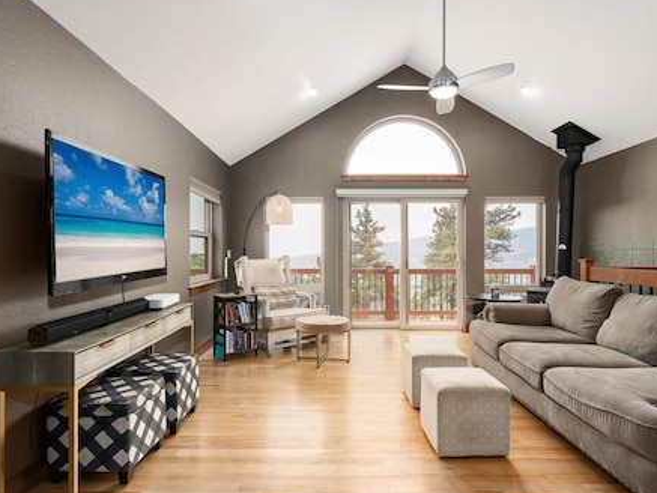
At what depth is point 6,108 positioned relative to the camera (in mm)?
2135

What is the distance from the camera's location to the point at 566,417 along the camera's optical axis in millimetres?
2468

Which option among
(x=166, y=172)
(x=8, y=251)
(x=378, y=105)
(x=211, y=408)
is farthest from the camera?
(x=378, y=105)

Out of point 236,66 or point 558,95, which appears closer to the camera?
point 236,66

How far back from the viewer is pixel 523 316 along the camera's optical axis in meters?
3.99

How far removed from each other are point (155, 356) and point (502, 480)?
2284 millimetres

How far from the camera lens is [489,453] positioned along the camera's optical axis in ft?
7.94

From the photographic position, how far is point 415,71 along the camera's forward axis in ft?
20.5

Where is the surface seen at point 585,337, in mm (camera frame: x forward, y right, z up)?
(3362, 2006, -710)

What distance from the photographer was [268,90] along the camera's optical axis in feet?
15.2

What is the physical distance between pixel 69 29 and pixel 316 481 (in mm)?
2778

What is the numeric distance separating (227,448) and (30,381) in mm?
1135

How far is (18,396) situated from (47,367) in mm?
418

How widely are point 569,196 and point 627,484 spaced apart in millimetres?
4518

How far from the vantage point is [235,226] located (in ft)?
20.8

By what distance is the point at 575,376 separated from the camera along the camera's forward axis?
2.41m

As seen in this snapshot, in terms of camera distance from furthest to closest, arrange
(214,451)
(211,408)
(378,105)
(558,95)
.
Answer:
1. (378,105)
2. (558,95)
3. (211,408)
4. (214,451)

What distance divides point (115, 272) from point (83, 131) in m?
0.87

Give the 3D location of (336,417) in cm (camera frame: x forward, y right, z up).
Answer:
(304, 6, -117)

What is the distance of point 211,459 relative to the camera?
2489 mm

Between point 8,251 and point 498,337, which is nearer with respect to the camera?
point 8,251

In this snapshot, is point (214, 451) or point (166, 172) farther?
point (166, 172)

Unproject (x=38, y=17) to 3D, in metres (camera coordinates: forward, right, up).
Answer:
(2.34, -1.45, 1.15)
